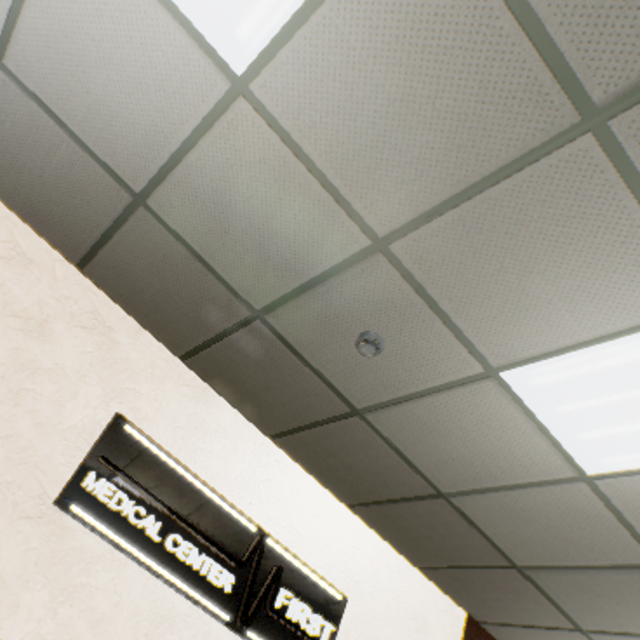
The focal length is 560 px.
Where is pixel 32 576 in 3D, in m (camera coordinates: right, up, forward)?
(-1.69, -1.51, 2.92)

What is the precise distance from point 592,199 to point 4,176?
3.27 meters

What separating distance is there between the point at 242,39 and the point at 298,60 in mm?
255

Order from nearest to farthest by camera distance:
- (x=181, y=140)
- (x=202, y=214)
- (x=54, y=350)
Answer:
(x=181, y=140) → (x=202, y=214) → (x=54, y=350)

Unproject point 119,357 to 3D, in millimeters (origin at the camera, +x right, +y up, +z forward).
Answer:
(-1459, -273, 3839)

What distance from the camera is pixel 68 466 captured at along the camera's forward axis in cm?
330

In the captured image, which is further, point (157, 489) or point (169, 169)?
point (157, 489)

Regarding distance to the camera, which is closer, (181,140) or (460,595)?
(181,140)

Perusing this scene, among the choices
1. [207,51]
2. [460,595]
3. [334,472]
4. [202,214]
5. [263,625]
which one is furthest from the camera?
[460,595]

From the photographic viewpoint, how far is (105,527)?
3261 millimetres

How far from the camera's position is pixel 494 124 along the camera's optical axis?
2.39 meters

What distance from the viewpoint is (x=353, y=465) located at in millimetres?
4371

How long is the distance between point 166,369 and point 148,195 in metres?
1.43

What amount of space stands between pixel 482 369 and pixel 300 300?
1.10 m

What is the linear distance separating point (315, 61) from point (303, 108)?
0.67ft

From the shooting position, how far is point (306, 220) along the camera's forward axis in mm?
2950

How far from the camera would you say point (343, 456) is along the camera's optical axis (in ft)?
14.2

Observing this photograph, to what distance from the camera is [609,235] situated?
8.39 feet

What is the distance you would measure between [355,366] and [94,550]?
2029 millimetres

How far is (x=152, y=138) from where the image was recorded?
2893 millimetres

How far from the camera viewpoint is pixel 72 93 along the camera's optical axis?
2850 millimetres

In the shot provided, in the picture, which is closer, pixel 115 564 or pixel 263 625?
pixel 115 564

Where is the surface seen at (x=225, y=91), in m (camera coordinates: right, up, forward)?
(-0.45, 1.03, 2.61)
